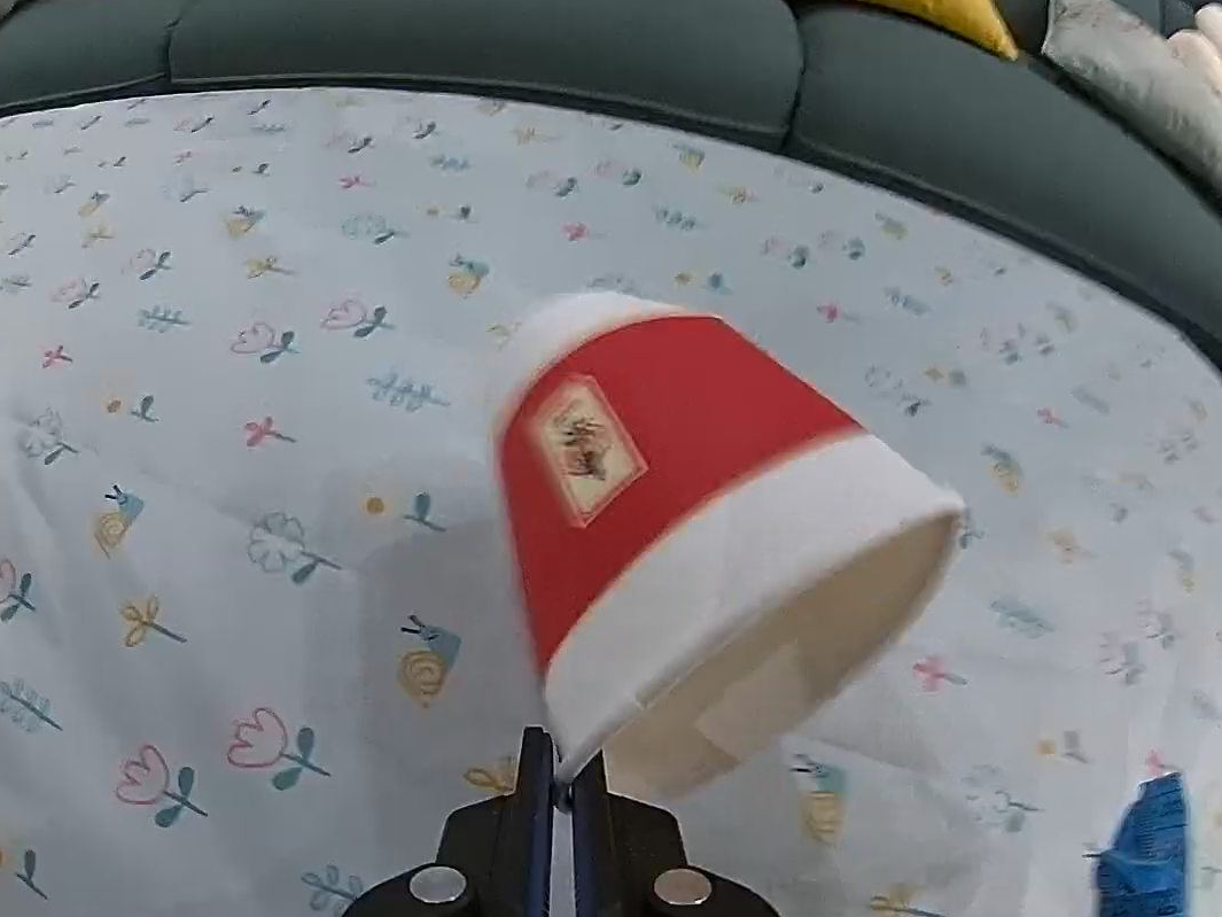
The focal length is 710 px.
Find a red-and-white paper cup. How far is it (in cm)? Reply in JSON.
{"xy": [721, 545], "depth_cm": 9.0}
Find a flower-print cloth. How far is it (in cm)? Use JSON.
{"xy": [77, 587], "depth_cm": 15.9}
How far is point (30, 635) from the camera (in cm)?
15.0
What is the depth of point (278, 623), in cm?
16.1
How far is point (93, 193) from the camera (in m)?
0.246
